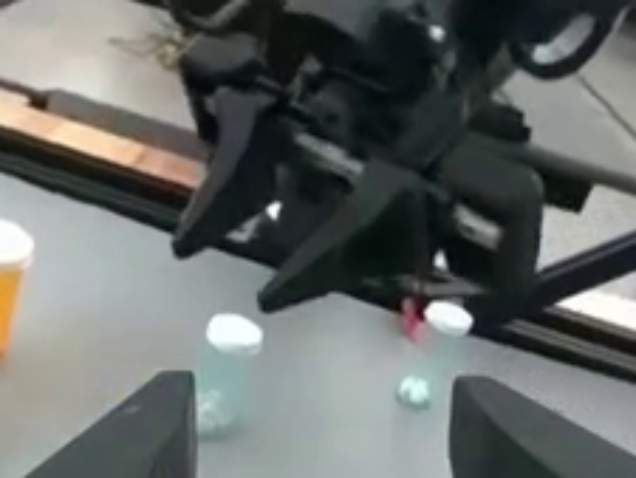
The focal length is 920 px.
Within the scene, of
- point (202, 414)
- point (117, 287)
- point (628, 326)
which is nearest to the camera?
point (202, 414)

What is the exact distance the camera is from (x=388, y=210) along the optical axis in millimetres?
373

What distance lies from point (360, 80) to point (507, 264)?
0.10 meters

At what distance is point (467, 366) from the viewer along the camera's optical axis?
24.11 inches

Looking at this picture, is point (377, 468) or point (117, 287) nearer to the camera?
point (377, 468)

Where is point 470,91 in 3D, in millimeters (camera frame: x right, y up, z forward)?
(67, 65, 411)

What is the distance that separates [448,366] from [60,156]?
12.84 inches

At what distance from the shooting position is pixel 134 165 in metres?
0.72

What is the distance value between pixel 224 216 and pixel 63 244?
225mm

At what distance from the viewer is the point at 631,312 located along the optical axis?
78.5 centimetres

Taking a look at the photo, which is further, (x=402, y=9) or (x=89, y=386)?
(x=89, y=386)

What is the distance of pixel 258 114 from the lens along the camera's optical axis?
403 mm

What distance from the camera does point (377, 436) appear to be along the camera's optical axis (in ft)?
1.67

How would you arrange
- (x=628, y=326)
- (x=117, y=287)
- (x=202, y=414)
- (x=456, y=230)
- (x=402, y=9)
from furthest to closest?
1. (x=628, y=326)
2. (x=117, y=287)
3. (x=202, y=414)
4. (x=456, y=230)
5. (x=402, y=9)

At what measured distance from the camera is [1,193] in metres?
0.62

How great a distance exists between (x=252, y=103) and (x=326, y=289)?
3.61 inches

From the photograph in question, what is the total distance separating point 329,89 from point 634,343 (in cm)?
40.2

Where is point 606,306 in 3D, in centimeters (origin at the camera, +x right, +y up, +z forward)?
(23.7, -5.6, 77.6)

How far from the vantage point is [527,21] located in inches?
15.56

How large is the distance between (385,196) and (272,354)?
206 mm

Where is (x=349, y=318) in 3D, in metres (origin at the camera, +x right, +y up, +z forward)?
(0.020, -0.053, 0.620)

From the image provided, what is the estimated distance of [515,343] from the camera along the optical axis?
2.168 feet

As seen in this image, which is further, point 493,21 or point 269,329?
point 269,329
